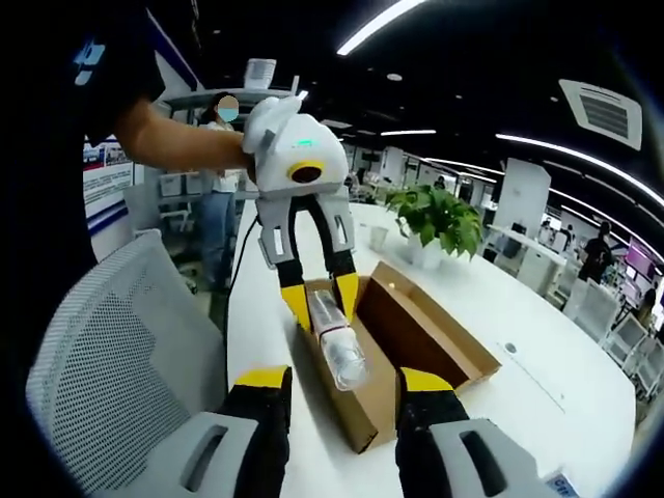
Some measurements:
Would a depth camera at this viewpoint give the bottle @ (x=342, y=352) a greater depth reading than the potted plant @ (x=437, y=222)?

no

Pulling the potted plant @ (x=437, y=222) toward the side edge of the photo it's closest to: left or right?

right

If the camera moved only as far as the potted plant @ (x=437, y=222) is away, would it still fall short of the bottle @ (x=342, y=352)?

no

